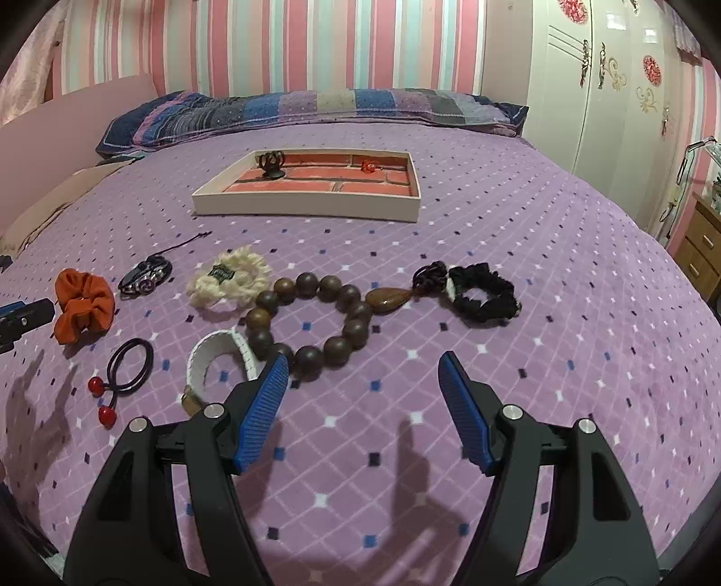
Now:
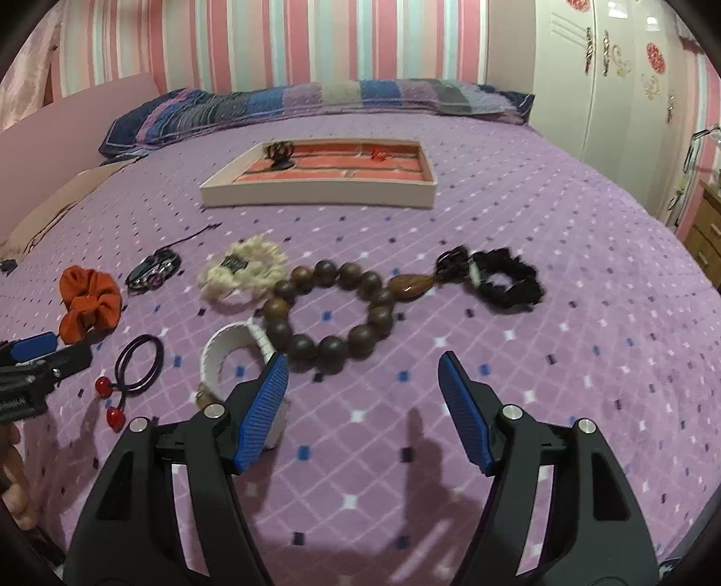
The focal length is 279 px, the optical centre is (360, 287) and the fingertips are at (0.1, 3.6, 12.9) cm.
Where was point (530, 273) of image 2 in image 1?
[507, 289]
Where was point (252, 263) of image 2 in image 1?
[238, 273]
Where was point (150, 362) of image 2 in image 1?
[140, 365]
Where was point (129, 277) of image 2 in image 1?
[122, 282]
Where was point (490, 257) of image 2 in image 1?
[468, 272]
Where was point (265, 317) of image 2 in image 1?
[247, 326]
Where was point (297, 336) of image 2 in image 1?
[277, 345]
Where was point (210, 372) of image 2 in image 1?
[195, 376]
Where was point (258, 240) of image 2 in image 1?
[244, 251]
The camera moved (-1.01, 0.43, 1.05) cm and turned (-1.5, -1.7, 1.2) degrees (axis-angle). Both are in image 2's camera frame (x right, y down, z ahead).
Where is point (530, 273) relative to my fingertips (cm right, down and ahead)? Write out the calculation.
Same point in image 1: (507, 289)
Lens distortion: too large to triangulate
Depth ~ 20.5 cm
Right of the camera ~ 14.5 cm
Down from the camera ~ -1.1 cm
From the fingertips = (right, down, depth) - fingertips = (14.5, -1.1, 20.5) - (0.1, 3.6, 12.9) = (14.4, -4.7, 7.6) cm
Between the fingers? no
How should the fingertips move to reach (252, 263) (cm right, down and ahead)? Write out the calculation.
Same point in image 1: (238, 273)
Lens distortion: small
With the camera's turn undone = (238, 273) rotated by (1.5, 1.7, -1.2) degrees = (247, 268)
Shift in x = 247 - 252 = -5 px, too small to triangulate
Depth ~ 22.9 cm
Right of the camera ~ -9.3 cm
Down from the camera ~ -2.1 cm
From the fingertips = (right, down, depth) - fingertips = (-9.3, -2.1, 22.9) - (0.1, 3.6, 12.9) = (-9.4, -5.7, 10.0) cm
Between the fingers? no
